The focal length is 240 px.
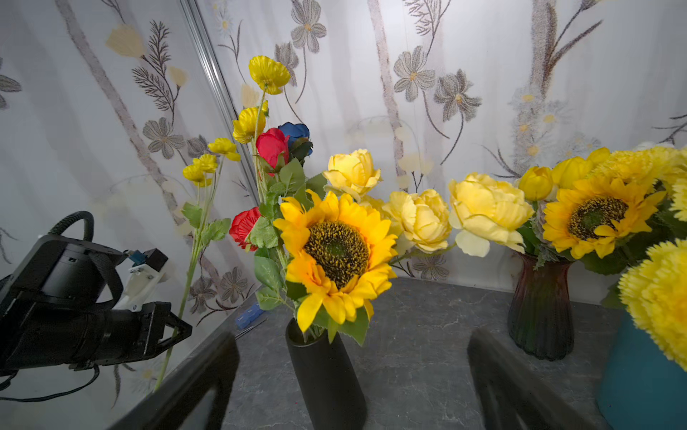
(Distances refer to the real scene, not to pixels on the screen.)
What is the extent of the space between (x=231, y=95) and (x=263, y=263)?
2.083ft

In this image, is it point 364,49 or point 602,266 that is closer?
point 602,266

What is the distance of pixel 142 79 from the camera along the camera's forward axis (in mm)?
625

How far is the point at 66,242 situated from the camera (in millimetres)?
269

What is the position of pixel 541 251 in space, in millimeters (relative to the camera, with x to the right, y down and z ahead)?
(294, 61, 370)

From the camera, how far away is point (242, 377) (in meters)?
0.57

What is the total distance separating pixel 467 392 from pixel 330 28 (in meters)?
0.78

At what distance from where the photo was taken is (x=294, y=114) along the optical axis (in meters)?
0.72

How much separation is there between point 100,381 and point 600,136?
1156 mm

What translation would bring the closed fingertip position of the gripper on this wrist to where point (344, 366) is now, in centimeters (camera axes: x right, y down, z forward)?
(-0.7, 17.7, 28.2)

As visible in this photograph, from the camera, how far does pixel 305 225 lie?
7.12 inches

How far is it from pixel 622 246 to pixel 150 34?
100.3cm

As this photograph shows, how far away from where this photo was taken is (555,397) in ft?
0.21

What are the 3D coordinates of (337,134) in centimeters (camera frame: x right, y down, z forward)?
(-3.0, -19.7, 68.5)

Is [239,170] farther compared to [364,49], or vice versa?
[239,170]

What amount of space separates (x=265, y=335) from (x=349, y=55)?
71.9 cm

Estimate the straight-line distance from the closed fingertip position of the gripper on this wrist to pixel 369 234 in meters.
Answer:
0.11

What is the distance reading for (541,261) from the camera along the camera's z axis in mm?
362

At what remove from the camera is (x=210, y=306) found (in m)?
0.77

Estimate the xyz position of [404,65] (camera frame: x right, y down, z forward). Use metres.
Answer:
(0.126, -0.300, 0.546)

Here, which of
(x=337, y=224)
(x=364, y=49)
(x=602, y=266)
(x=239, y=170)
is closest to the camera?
(x=337, y=224)

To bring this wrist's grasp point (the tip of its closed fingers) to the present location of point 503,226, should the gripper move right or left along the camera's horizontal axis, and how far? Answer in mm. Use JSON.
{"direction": "right", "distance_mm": 109}

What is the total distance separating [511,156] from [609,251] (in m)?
0.34

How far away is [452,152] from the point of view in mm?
573

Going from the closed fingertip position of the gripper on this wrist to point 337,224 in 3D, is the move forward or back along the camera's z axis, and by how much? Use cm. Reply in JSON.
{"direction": "forward", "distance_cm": 10.4}

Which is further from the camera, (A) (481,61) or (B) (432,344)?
(B) (432,344)

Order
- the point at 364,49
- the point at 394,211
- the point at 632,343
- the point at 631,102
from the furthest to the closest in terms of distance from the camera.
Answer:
the point at 364,49 → the point at 631,102 → the point at 632,343 → the point at 394,211
